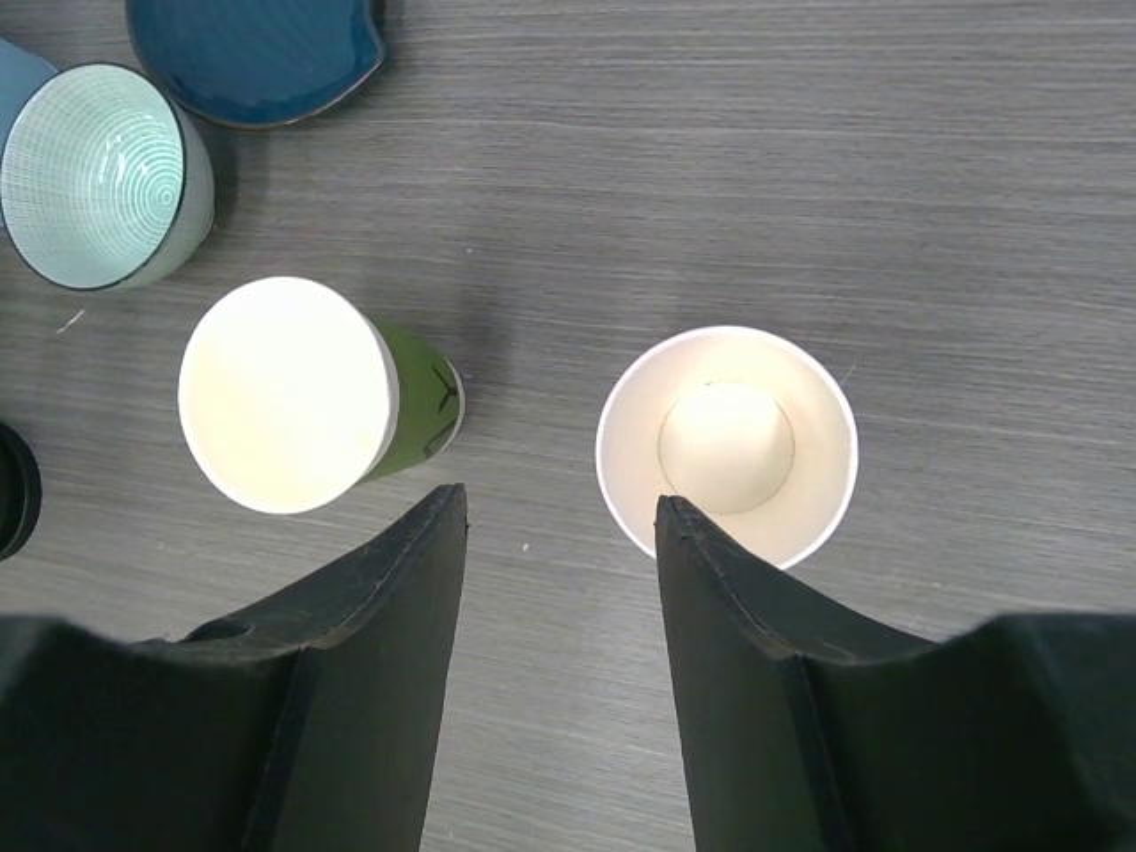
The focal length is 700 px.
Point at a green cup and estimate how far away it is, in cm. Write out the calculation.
Pixel: (309, 400)
Opposite edges: (266, 280), (355, 483)
Size in the image = √((355 - 266)² + (483 - 280)²) = 222 px
True size ≈ 8.4 cm
Distance from the camera = focal length × true size / size in the image = 700 × 8.4 / 222 = 26.5 cm
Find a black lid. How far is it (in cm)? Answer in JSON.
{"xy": [22, 492], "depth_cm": 40.7}
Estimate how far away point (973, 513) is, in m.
0.303
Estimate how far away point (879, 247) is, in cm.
31.1
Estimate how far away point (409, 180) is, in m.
0.363
